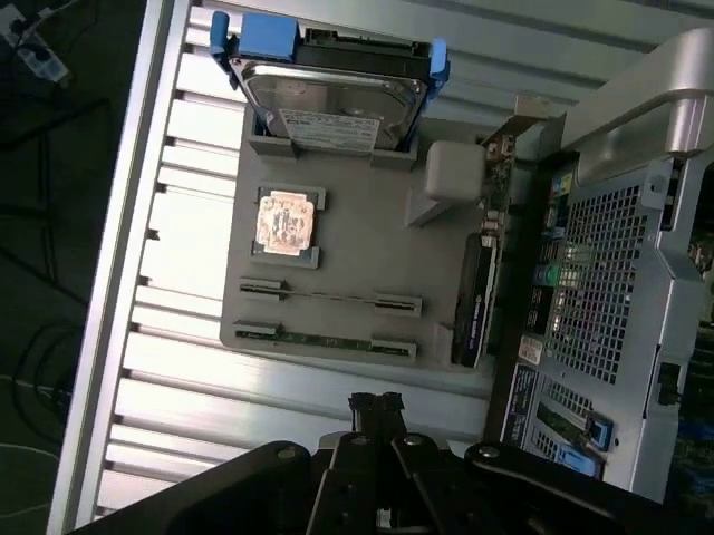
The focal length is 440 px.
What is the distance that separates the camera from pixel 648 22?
0.373 meters

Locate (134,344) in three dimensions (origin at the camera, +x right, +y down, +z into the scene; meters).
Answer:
(-0.187, 0.061, 0.369)

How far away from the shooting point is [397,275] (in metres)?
0.360

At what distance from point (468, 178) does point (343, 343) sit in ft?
0.589

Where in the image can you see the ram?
[329, 297]

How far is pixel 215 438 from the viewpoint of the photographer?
371 millimetres

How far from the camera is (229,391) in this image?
37.0 cm

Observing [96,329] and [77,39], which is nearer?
[96,329]

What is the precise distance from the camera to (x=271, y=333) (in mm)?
341

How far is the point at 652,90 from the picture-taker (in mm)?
221

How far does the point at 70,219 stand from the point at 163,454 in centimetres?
101.3

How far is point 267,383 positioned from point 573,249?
0.260 metres

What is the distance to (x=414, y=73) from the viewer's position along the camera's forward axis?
8.45 inches

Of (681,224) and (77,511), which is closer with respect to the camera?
(681,224)

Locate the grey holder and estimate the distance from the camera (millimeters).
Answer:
(368, 256), 360 millimeters

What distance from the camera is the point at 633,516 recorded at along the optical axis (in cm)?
7.7

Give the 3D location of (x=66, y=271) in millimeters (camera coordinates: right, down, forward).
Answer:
(-762, -4, 1145)

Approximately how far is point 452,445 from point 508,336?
0.340ft

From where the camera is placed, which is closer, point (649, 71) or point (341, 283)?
point (649, 71)
